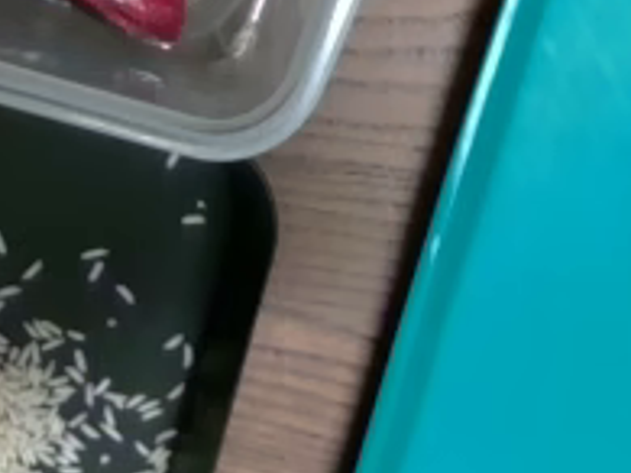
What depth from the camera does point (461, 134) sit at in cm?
29.1

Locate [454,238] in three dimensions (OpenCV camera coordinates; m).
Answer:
(0.041, 0.000, 0.303)

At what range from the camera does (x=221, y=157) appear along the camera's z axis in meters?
0.195

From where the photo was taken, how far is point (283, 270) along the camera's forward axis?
1.004 ft

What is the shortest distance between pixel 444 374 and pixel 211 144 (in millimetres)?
146

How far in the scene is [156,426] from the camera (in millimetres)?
307

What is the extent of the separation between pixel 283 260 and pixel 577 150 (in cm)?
9.2

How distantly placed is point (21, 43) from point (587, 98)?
15.7 cm

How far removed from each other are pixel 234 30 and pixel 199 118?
101 mm

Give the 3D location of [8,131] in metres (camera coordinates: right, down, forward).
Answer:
(-0.082, -0.028, 0.287)

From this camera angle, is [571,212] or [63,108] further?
[571,212]

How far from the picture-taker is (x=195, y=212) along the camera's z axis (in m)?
0.295

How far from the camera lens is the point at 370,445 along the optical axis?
0.308m

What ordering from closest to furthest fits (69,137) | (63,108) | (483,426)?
(63,108)
(69,137)
(483,426)

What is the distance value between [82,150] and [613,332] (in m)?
0.165

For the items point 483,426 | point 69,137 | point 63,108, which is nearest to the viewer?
point 63,108

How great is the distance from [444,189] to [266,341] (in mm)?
68

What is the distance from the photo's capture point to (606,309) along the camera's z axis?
0.315m

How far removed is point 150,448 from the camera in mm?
309

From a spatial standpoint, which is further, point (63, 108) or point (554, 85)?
point (554, 85)

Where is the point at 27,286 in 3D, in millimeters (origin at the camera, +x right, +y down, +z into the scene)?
(-78, 14, 296)

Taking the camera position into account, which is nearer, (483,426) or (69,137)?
(69,137)

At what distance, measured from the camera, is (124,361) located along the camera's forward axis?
0.302m
